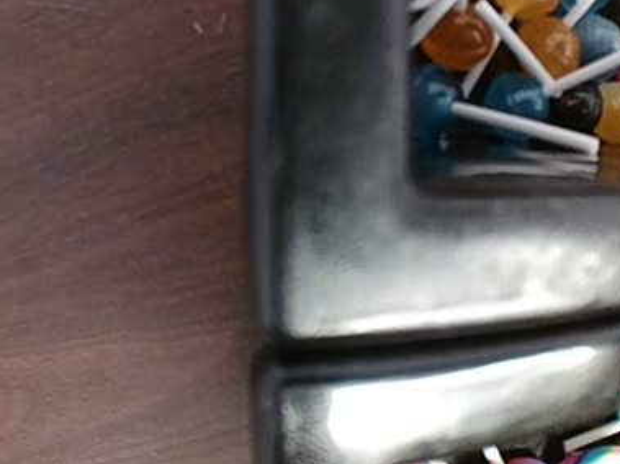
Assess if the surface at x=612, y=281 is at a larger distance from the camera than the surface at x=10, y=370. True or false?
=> False.
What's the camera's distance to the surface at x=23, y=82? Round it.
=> It's 0.13m away.
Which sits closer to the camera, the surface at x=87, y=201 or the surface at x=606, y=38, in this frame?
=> The surface at x=606, y=38 is closer.
